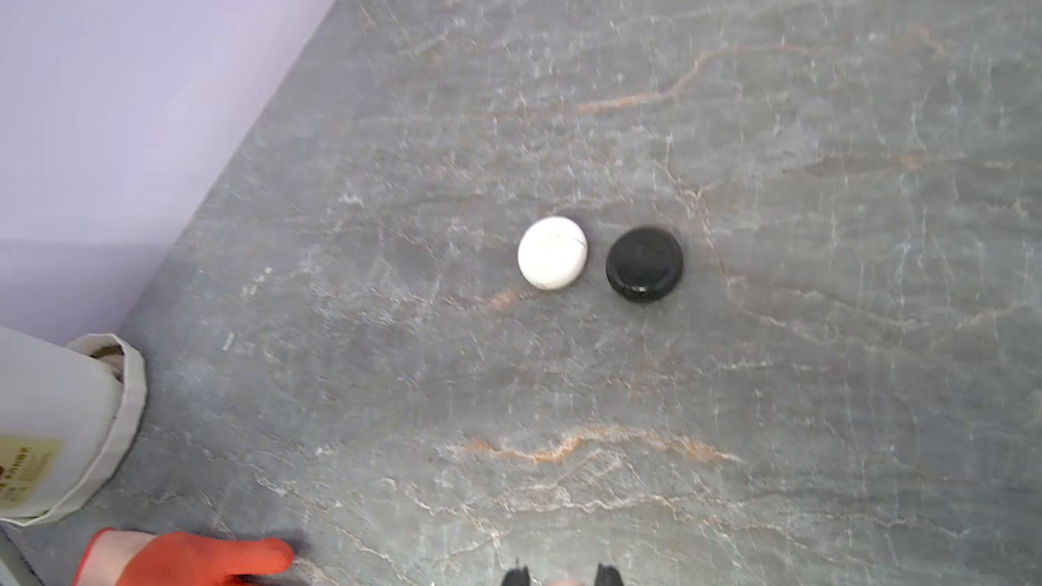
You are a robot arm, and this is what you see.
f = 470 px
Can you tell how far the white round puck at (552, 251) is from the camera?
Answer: The white round puck at (552, 251) sits about 12.7 in away.
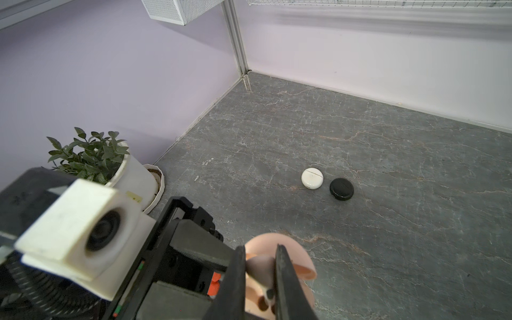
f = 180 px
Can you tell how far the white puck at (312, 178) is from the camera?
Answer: The white puck at (312, 178) sits about 16.6 in away.
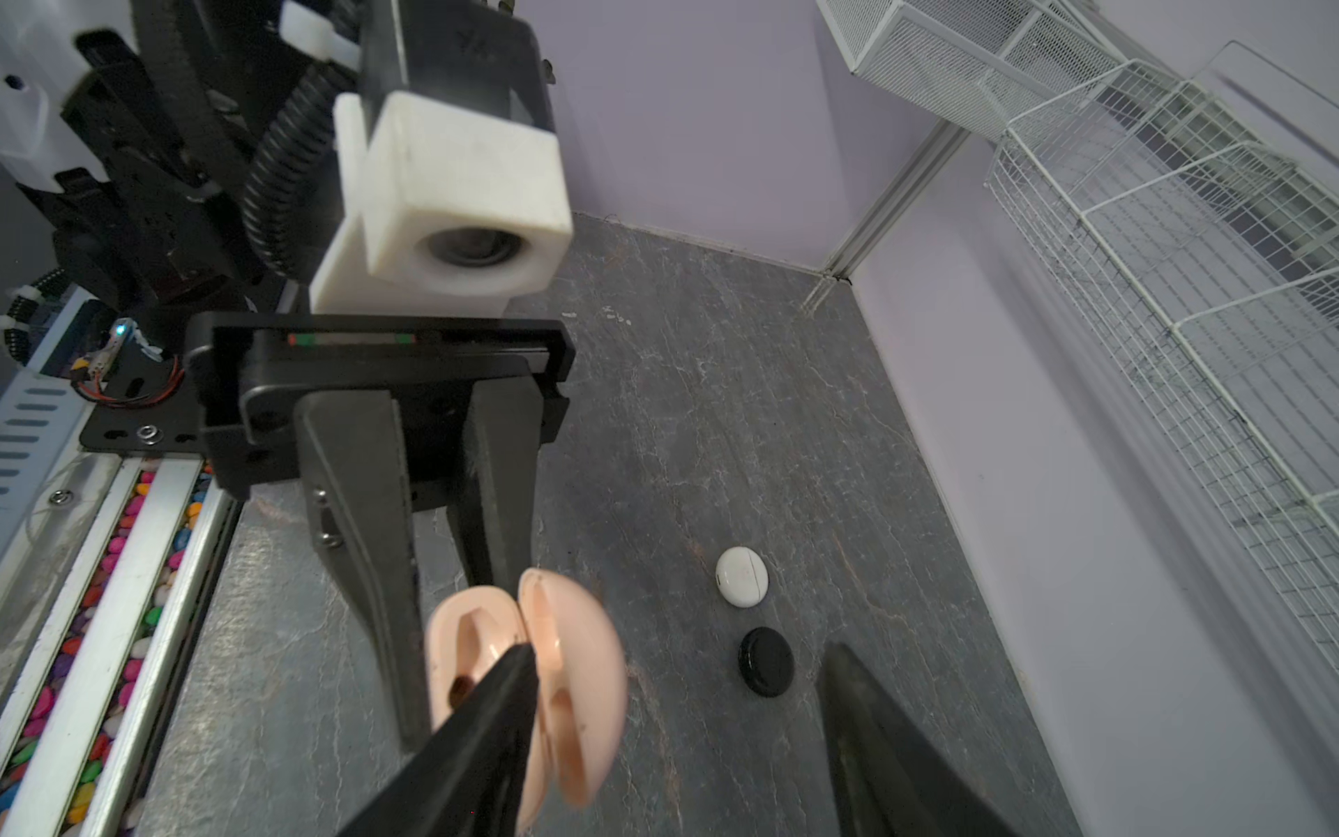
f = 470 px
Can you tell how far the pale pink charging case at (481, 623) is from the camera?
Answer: The pale pink charging case at (481, 623) sits about 4.3 in away.
